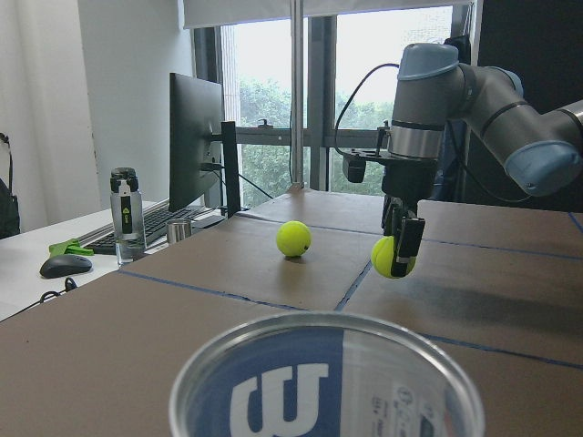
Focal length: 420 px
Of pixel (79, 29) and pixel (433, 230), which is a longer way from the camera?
Pixel (79, 29).
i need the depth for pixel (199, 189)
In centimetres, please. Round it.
117 centimetres.
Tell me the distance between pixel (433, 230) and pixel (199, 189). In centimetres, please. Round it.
62 centimetres.
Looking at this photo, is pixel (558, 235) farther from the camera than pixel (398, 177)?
Yes.
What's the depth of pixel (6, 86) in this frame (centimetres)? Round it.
221 centimetres.
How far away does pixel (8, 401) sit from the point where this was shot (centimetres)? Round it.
41 centimetres.
